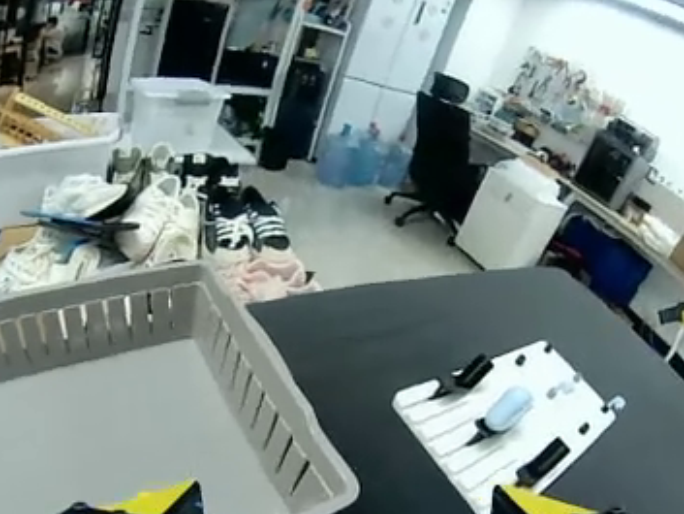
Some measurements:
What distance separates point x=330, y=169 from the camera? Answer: roughly 3.10 metres
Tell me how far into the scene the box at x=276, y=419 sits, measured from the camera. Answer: roughly 0.26 metres
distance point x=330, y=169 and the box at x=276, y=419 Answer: roughly 2.95 metres
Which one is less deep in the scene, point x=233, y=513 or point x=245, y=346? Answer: point x=233, y=513
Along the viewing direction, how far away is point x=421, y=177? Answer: roughly 2.83 metres
